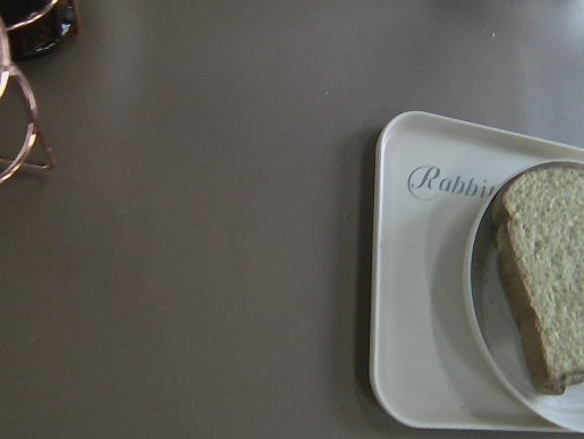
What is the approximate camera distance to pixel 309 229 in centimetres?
35.4

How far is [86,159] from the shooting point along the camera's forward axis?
0.320 metres

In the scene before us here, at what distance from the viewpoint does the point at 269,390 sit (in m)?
0.324

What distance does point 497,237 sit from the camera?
0.374m

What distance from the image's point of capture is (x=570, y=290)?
356 mm

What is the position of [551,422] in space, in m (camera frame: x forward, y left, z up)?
(0.379, -0.191, -0.149)

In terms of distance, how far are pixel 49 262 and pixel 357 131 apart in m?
0.221

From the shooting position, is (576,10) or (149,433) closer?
(149,433)

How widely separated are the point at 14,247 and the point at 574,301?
0.355 m

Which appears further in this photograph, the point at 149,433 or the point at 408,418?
the point at 408,418

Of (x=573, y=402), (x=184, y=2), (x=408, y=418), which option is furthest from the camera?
(x=573, y=402)

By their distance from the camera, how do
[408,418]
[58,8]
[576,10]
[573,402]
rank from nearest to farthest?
[58,8], [408,418], [573,402], [576,10]

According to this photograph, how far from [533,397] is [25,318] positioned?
1.095ft

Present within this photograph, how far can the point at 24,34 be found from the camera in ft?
0.939

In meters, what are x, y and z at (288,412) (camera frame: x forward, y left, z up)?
(0.324, 0.002, -0.120)

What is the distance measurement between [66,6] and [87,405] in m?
0.222

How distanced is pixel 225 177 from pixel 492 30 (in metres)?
0.267

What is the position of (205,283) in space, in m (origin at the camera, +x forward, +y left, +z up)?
(0.326, 0.053, -0.039)

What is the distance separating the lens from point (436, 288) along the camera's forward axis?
374 millimetres

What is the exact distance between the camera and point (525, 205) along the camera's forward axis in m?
0.370

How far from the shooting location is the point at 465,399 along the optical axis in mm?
363

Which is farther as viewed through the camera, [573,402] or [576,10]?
[576,10]

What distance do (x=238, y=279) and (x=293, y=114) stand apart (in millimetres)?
122
